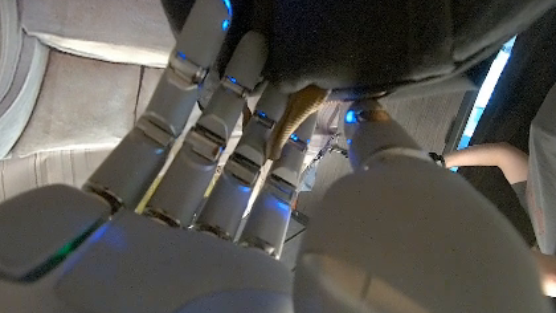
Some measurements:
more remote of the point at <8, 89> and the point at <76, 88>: point at <76, 88>
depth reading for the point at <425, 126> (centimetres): 187
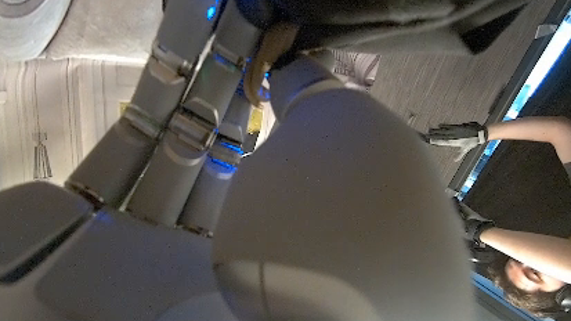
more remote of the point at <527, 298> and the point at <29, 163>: point at <527, 298>
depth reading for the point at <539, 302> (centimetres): 122
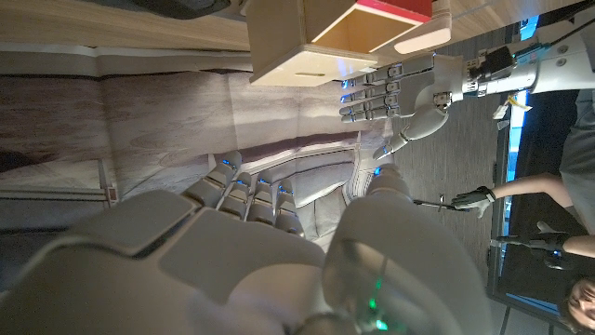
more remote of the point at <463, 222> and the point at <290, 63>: point at <463, 222>
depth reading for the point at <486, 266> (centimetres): 166
